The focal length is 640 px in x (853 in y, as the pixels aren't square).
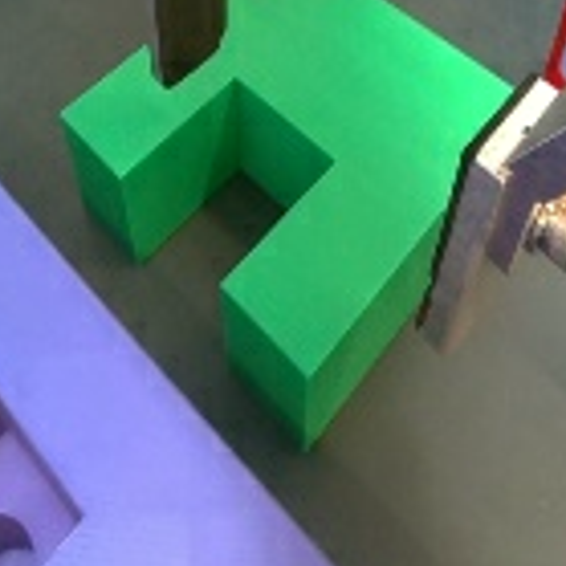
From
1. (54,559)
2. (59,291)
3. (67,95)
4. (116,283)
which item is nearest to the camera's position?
(54,559)

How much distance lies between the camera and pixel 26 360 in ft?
0.393

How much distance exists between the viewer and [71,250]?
202 mm

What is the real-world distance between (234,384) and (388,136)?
0.069 meters

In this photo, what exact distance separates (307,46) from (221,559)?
0.135 metres

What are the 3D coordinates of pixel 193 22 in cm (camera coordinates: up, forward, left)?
(5.0, 16.3, 2.3)

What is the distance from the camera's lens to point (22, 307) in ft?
0.411

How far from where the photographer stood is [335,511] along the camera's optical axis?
0.163 m

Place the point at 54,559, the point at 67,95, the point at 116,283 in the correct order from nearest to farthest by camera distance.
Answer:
the point at 54,559 → the point at 116,283 → the point at 67,95

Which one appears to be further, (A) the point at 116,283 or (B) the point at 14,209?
(A) the point at 116,283

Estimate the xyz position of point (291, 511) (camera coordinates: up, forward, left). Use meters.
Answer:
(-0.044, 0.163, -0.002)

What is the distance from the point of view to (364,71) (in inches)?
7.78

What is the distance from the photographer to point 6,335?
0.122 m

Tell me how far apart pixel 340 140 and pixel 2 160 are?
4.74 inches

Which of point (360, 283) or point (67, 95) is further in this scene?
point (67, 95)

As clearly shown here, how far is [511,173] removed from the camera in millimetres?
106

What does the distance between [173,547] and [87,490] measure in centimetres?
1.7

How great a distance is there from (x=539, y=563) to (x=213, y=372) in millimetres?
93

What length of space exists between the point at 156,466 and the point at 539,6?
0.227 m

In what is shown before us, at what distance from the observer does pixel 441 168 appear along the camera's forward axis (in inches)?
7.01

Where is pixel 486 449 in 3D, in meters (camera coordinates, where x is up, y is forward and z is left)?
(-0.034, 0.172, -0.054)

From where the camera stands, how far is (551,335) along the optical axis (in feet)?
0.620

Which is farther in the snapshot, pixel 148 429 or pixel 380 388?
pixel 380 388
